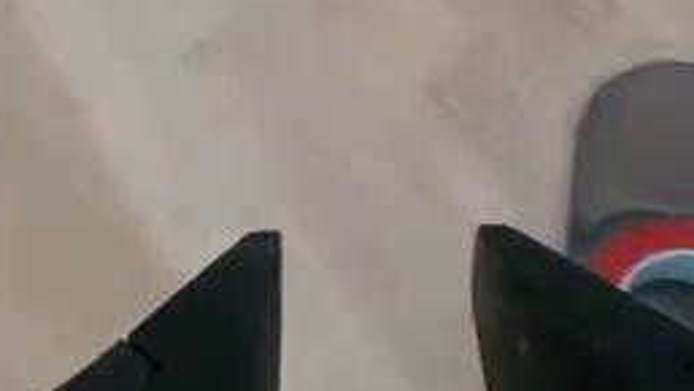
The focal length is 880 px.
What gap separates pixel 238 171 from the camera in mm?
313

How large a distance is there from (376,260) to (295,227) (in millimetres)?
30

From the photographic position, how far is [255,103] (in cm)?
32.2

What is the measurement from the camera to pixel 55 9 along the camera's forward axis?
13.67 inches

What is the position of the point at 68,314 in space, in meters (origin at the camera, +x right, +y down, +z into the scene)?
(-0.097, 0.041, 0.301)

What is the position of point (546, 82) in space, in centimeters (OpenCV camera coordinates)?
(7.0, -4.1, 31.2)

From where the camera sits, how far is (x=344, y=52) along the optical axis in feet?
1.067

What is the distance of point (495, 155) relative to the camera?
0.305 meters

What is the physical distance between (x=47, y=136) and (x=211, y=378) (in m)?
0.282

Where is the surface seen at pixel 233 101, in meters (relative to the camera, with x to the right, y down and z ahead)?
(-0.043, -0.036, 0.323)

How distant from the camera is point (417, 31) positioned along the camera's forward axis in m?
0.325

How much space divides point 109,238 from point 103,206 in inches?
0.50

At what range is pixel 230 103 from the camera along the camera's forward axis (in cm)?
32.3

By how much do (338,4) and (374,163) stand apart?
0.068m

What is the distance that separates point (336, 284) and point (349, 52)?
0.289 ft

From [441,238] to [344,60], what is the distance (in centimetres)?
7.7

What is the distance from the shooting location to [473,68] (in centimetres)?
31.7

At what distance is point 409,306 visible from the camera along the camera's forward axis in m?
0.290

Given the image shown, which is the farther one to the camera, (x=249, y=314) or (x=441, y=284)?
(x=441, y=284)
